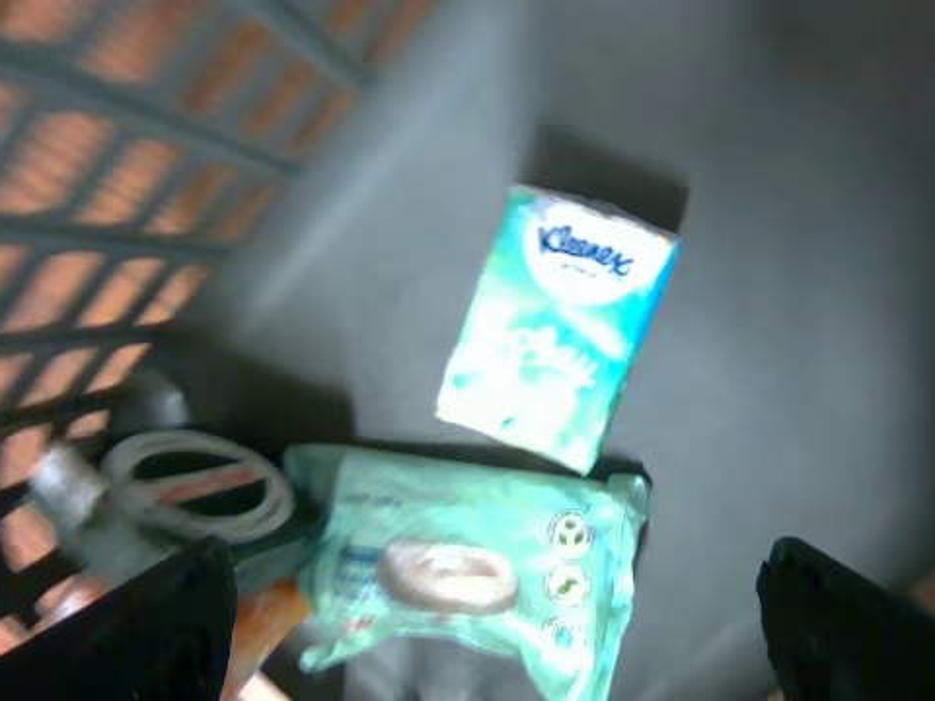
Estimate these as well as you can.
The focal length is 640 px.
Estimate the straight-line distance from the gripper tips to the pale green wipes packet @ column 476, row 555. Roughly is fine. Around 4 in, I'd say.
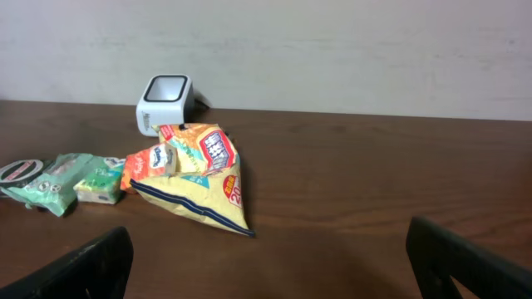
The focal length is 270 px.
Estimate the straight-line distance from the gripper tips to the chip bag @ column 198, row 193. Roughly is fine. Around 8 in, I'd say.
